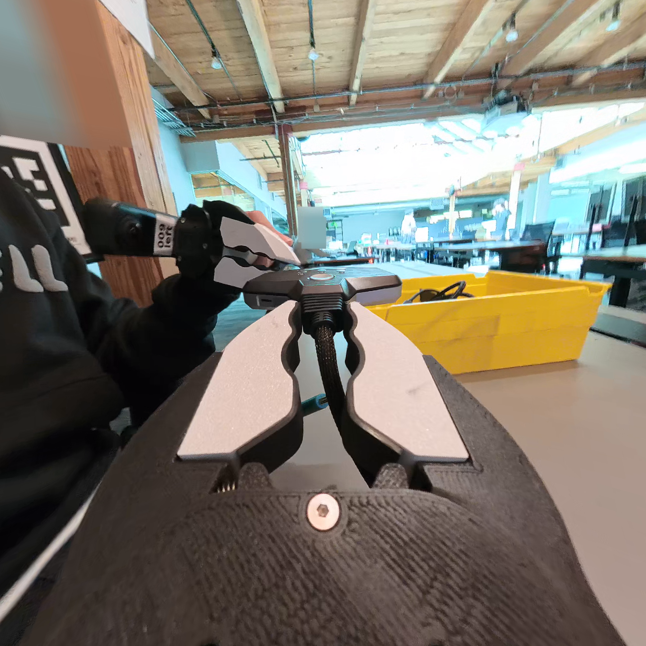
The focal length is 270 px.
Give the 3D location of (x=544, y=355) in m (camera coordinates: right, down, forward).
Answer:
(0.291, 0.043, 0.356)

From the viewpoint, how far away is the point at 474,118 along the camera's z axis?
4.862m

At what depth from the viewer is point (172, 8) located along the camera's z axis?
2898 mm

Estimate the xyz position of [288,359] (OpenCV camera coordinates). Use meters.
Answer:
(-0.012, 0.013, 0.096)

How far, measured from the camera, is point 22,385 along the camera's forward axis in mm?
243

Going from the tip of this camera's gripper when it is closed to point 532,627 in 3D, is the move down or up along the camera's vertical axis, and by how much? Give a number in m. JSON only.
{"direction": "down", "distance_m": 0.051}

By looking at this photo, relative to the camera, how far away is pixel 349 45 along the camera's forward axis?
364.3cm

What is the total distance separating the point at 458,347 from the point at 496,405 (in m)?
0.077

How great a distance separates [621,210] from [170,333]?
3.241 m

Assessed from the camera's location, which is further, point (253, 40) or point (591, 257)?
point (253, 40)

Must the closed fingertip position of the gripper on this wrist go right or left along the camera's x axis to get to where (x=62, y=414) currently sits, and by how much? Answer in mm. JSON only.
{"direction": "left", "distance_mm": 245}

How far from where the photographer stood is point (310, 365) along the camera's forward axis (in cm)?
40.7

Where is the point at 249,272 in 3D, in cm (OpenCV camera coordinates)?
(-7.0, -4.8, 25.8)

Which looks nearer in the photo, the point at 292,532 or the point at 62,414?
the point at 292,532

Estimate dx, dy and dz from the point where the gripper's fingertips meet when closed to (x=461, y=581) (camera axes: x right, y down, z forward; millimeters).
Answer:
(21, 48, -103)

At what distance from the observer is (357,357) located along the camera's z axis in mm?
97

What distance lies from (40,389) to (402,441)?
1.114 feet

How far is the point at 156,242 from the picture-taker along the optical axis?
268 millimetres

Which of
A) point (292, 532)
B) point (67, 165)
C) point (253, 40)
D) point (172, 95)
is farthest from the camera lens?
point (172, 95)

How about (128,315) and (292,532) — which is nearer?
(292,532)

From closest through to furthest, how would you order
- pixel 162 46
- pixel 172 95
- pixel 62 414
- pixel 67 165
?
pixel 62 414, pixel 67 165, pixel 162 46, pixel 172 95

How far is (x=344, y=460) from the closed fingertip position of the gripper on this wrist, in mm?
147

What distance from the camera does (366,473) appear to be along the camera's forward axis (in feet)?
0.661

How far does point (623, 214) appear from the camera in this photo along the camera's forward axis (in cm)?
211.1

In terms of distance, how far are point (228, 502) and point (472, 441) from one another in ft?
0.186

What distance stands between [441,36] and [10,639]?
18.331ft

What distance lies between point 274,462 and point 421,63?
19.340ft
